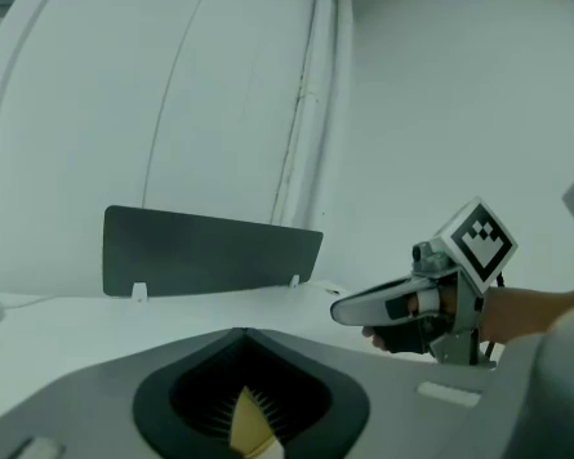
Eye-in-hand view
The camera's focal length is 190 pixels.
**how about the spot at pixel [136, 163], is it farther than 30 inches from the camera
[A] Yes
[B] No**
[B]

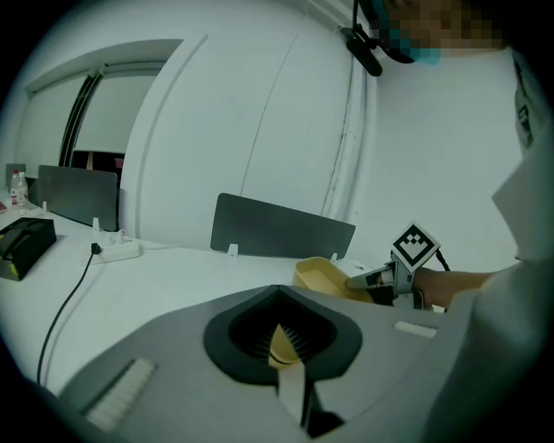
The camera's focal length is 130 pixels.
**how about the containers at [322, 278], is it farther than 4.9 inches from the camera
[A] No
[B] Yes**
[B]

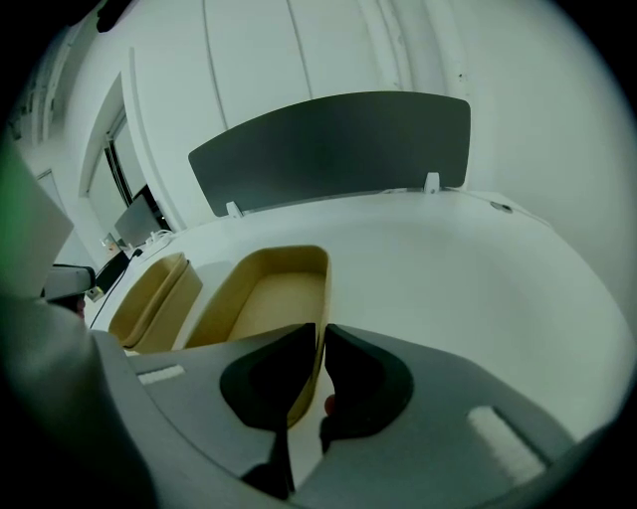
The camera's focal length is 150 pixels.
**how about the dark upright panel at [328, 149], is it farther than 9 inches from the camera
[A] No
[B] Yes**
[B]

